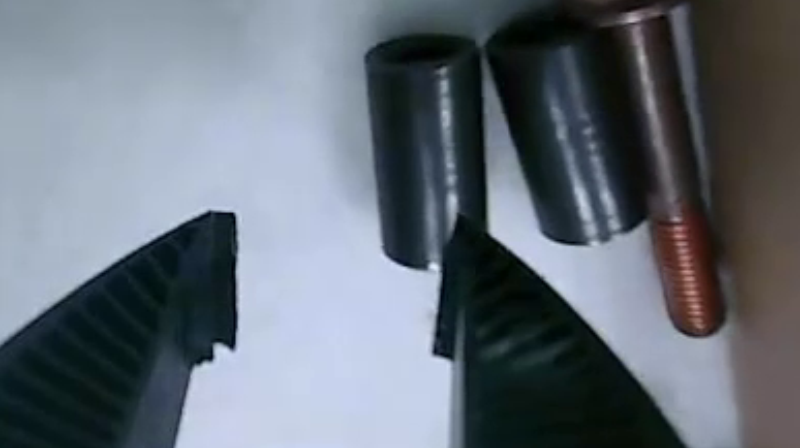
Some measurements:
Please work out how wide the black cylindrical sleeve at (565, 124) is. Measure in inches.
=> Measured across, the black cylindrical sleeve at (565, 124) comes to 0.7 inches.
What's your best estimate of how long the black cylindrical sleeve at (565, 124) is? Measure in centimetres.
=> The estimated length of the black cylindrical sleeve at (565, 124) is 3.8 centimetres.
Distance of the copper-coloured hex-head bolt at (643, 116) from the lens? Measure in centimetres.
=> The depth of the copper-coloured hex-head bolt at (643, 116) is 14.4 centimetres.
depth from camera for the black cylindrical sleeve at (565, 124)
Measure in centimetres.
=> The black cylindrical sleeve at (565, 124) has a depth from the camera of 14.3 centimetres.
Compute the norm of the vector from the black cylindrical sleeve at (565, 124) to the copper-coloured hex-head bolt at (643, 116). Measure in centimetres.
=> The direct distance between the black cylindrical sleeve at (565, 124) and the copper-coloured hex-head bolt at (643, 116) works out to 1.3 centimetres.
